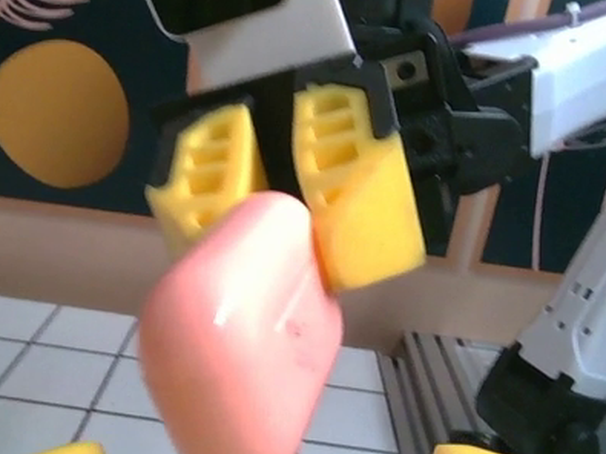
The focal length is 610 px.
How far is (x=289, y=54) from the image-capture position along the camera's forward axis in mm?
197

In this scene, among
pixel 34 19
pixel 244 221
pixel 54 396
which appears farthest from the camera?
pixel 34 19

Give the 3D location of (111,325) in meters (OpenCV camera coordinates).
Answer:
(-0.233, 0.120, 0.716)

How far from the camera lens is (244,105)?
0.616ft

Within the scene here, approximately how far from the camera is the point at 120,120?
0.74 m

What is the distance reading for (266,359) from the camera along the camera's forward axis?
0.10 m

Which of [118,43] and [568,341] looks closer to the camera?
[568,341]

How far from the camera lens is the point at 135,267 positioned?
79.3cm

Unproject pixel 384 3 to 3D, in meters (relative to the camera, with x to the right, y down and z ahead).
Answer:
(0.033, -0.092, 0.258)

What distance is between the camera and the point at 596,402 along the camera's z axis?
1.482 feet

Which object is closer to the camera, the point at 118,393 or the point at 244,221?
the point at 244,221

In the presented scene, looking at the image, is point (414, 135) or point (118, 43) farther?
point (118, 43)

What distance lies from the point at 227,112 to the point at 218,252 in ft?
0.27

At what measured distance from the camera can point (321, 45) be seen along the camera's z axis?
7.84 inches

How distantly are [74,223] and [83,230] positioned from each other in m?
0.01

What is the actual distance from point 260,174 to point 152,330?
3.76 inches

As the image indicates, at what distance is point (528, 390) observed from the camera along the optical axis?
468 millimetres

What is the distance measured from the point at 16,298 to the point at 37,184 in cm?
16.7

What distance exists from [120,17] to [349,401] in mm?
508

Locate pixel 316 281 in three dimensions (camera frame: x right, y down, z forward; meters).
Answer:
(0.003, 0.011, 0.124)

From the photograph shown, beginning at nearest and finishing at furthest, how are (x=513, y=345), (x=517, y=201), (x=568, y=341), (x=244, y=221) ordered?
(x=244, y=221), (x=568, y=341), (x=513, y=345), (x=517, y=201)

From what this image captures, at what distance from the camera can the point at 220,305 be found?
9.2cm

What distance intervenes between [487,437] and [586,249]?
24.1 cm
